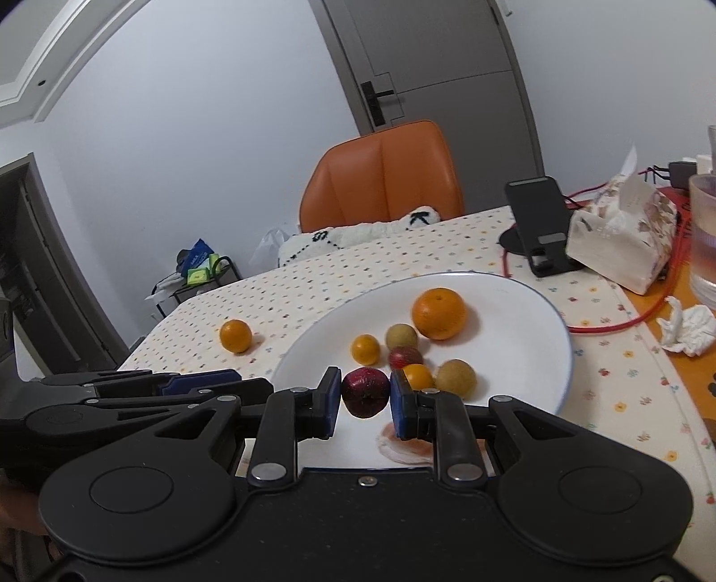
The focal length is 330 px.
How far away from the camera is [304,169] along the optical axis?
5.478 ft

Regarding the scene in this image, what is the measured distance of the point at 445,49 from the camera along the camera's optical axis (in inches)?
49.89

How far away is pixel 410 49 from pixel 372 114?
396mm

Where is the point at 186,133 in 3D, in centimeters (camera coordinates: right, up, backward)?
(-106.4, 95.2, -157.7)

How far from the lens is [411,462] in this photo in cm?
16.5

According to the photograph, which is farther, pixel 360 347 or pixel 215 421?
pixel 360 347

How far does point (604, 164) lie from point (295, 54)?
4.895ft

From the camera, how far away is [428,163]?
0.694 meters

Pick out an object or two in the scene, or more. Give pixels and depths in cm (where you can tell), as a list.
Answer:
- dark red fruit (365, 391): 12.4 cm
- white plate (515, 340): 21.8 cm
- red cable (614, 327)

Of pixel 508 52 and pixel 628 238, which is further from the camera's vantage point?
pixel 508 52

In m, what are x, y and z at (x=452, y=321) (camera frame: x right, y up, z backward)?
(0.063, -0.019, -0.245)

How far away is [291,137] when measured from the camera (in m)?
1.582

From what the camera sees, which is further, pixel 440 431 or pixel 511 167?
pixel 511 167

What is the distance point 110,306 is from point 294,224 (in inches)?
74.17

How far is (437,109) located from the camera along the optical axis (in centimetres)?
143.8

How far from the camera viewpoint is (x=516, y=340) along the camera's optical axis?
0.712 ft

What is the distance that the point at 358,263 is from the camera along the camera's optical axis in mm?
475

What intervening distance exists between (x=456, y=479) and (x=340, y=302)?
1.116ft
